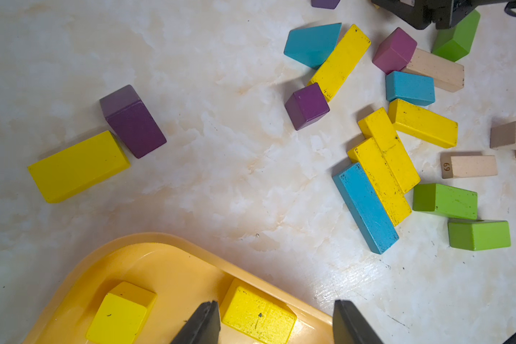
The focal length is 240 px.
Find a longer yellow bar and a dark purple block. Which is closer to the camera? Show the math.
Longer yellow bar: pixel (414, 120), depth ≈ 28.4 cm
Dark purple block: pixel (305, 106), depth ≈ 23.1 cm
Compare the depths: 23.1 < 28.4
Closer: dark purple block
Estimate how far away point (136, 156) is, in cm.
21.0
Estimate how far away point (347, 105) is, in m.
0.28
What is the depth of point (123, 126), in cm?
19.3
